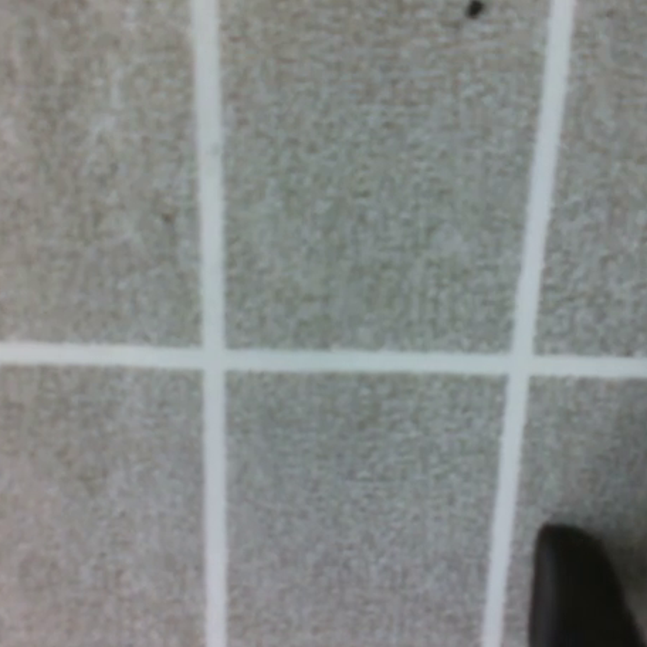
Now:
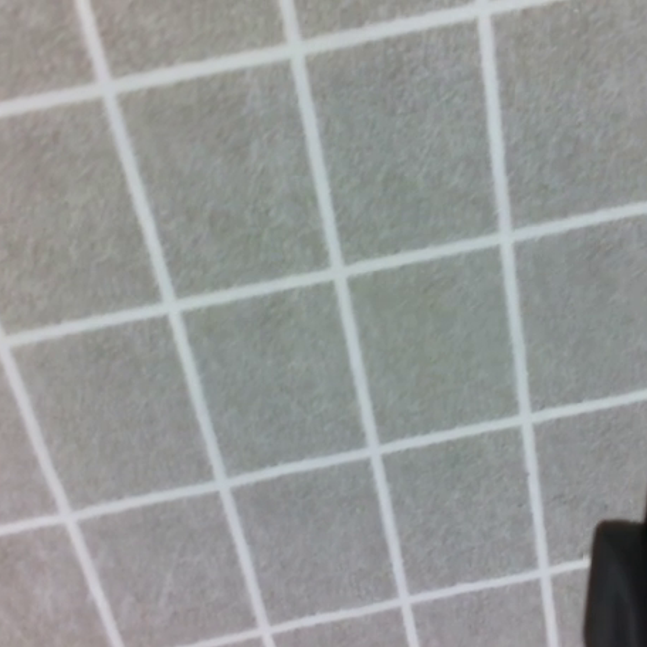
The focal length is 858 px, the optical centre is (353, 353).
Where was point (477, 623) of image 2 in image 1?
out of view
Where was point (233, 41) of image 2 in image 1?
[120, 322]
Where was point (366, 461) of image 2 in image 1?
out of view
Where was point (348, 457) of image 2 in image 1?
out of view
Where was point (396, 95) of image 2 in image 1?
[368, 449]
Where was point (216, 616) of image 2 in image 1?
out of view
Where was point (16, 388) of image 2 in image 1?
out of view
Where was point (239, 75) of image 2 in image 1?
[119, 373]
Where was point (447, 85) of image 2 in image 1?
[450, 450]
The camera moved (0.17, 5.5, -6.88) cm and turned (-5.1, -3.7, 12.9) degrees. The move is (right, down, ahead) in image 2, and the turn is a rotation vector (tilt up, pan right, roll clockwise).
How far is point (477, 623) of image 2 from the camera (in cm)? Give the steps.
In image 1: out of view, so can't triangulate
Estimated depth ≈ 23.8 cm
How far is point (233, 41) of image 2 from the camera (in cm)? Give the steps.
In image 1: (120, 322)
Lens distortion: small
With the camera's turn undone = (120, 322) rotated by (5.1, 3.7, -12.9) degrees = (168, 293)
Parallax in y = 293 − 41 = 252 px
Pixels from centre = 293 − 353 = -60 px
Depth = (focal length × move down − pixels from centre × move ahead) ÷ parallax = (858 × 5.5 − (-60) × (-6.88)) ÷ 252 = (4719 − 412.8) ÷ 252 = 4306.2 ÷ 252 = 17.1 cm
